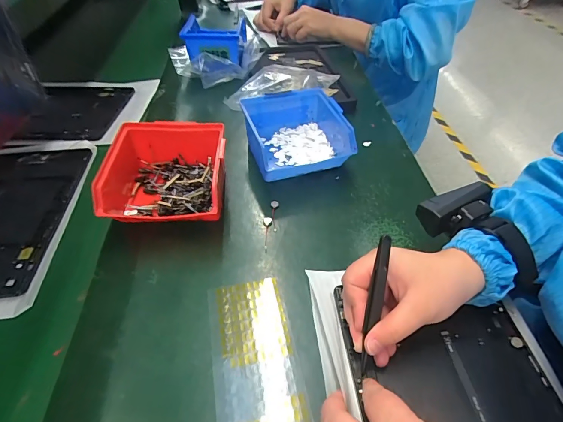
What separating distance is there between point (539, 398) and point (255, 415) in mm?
223

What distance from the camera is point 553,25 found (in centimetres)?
199.6

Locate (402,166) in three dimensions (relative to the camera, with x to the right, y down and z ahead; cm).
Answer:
(16.8, -6.2, 46.3)

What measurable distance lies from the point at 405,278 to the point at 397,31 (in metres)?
0.547

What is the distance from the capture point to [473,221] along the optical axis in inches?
11.73

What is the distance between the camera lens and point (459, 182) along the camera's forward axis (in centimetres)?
139.0

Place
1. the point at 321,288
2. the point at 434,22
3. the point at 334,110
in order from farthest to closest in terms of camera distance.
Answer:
1. the point at 434,22
2. the point at 334,110
3. the point at 321,288

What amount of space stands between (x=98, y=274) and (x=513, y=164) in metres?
1.660

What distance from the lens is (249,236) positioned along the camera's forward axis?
0.387 m

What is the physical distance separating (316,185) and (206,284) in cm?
19.0

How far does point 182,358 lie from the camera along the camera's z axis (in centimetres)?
29.6

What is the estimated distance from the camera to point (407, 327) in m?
0.255

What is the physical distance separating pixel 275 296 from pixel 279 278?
0.021m

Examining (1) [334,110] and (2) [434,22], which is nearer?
(1) [334,110]

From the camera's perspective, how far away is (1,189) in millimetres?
457

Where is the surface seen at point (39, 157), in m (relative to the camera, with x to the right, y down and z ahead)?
(-0.330, -0.073, 0.497)

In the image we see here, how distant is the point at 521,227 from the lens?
29.0cm

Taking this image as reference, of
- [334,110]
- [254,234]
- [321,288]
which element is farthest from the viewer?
[334,110]

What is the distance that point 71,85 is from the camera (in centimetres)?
63.2

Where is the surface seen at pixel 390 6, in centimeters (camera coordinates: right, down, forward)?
(21.3, -39.7, 65.4)

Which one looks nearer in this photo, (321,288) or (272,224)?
(321,288)

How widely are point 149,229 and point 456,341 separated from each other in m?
0.331
